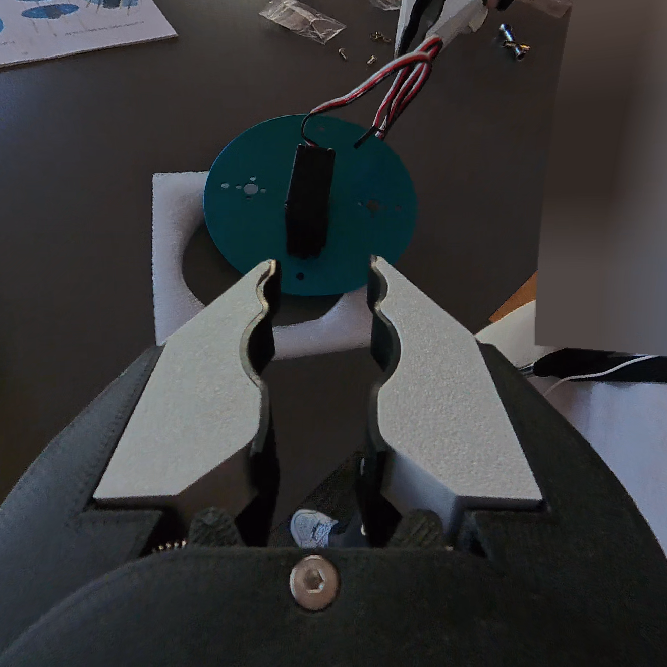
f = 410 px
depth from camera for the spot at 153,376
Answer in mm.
86 millimetres

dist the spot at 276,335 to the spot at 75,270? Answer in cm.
10.9 centimetres

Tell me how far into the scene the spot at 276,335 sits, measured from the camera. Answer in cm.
19.9 centimetres

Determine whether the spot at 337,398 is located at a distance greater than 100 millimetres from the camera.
Yes

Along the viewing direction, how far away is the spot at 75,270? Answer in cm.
20.3 centimetres

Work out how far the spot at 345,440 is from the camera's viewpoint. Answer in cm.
19.3 centimetres

